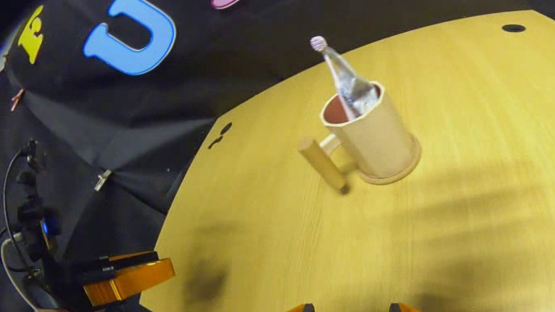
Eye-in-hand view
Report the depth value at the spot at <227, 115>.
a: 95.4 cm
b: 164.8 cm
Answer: a
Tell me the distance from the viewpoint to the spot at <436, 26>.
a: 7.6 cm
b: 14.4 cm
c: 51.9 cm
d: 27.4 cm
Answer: c
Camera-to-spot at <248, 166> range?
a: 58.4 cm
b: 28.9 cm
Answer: a
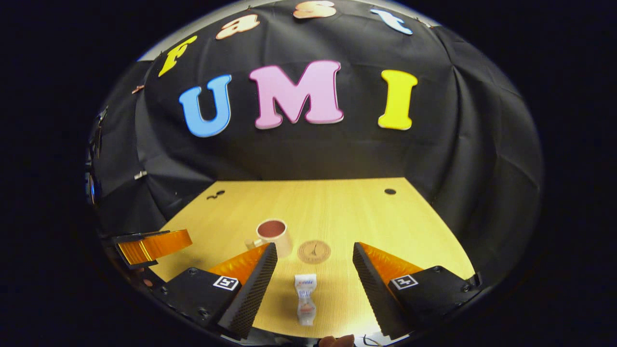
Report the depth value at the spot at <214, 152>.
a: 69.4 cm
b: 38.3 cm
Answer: a
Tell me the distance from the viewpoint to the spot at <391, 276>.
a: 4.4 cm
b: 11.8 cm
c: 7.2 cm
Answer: c
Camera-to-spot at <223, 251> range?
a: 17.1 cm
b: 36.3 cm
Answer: b
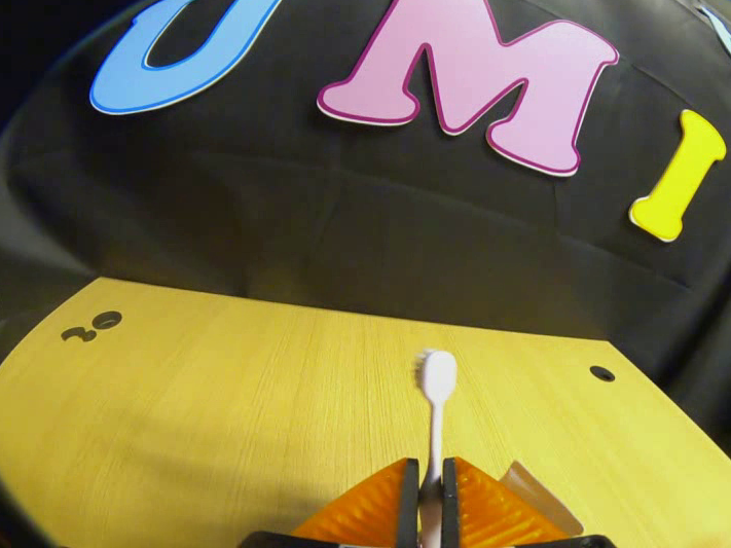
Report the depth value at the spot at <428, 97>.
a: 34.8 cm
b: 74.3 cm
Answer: a
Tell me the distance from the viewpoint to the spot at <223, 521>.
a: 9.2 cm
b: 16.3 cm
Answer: b
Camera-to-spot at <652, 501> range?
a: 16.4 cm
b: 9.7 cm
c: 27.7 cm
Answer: a
